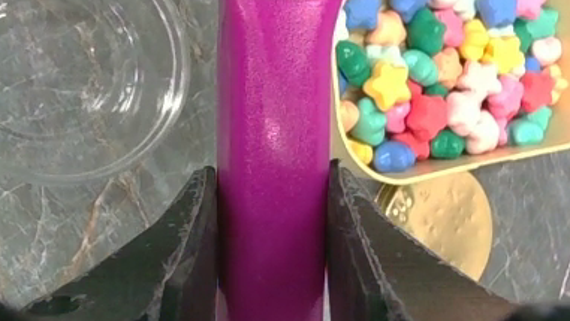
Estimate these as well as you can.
The camera is separated from point (74, 12) by 0.27 meters.
Of the two, point (196, 182) and point (205, 53), the farther is point (205, 53).
The difference in camera distance, point (276, 184) minus point (157, 273), is 0.04 meters.
The estimated depth of point (301, 38) from the camera is 0.13 meters.
